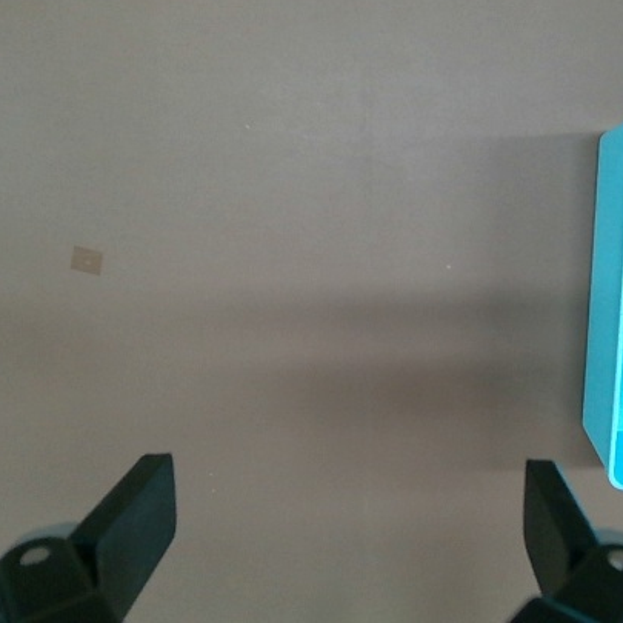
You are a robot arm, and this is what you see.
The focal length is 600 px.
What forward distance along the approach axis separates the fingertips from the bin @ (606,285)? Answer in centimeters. 37.0
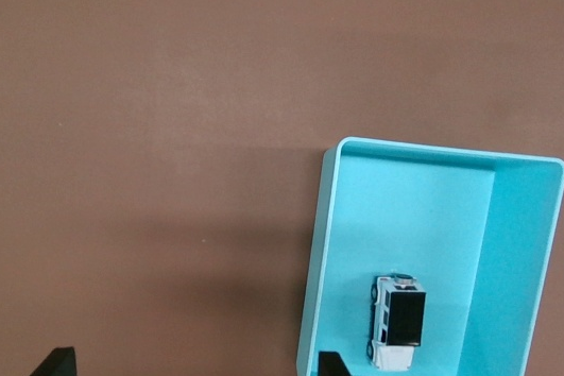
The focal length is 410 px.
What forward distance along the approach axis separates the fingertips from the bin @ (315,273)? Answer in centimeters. 30.5
